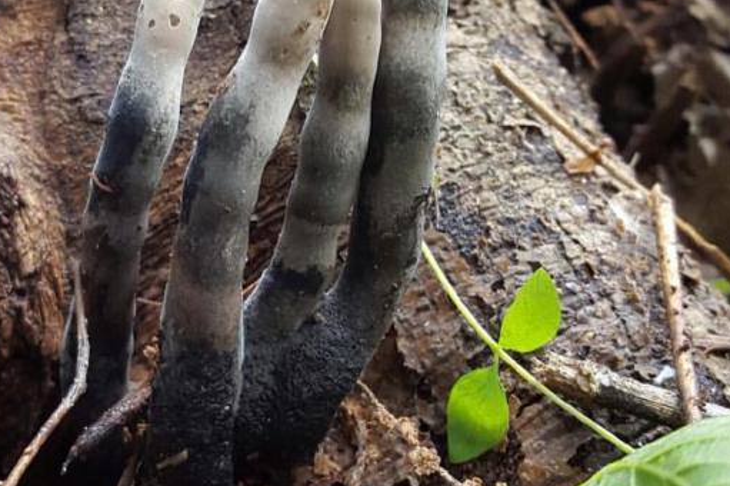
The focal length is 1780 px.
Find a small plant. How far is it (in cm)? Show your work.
Pixel: (486, 383)
Edges: (452, 460), (550, 276)
Apparent size = √((550 - 452)² + (460 - 276)²) = 208 px
Real size ≈ 2.6 cm
Distance from the camera = focal length · real size / apparent size = 1780 · 2.6 / 208 = 22.2 cm
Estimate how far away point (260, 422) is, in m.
0.225
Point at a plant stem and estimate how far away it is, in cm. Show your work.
Pixel: (512, 360)
Edges: (420, 249), (632, 452)
Apparent size = √((632 - 420)² + (452 - 249)²) = 294 px
Real size ≈ 3.6 cm
Distance from the camera = focal length · real size / apparent size = 1780 · 3.6 / 294 = 21.8 cm
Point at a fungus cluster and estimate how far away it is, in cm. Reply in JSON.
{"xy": [337, 183], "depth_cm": 21.3}
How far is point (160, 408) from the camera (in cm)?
21.7
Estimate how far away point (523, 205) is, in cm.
25.3
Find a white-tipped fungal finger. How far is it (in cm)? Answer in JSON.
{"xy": [222, 260], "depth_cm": 20.7}
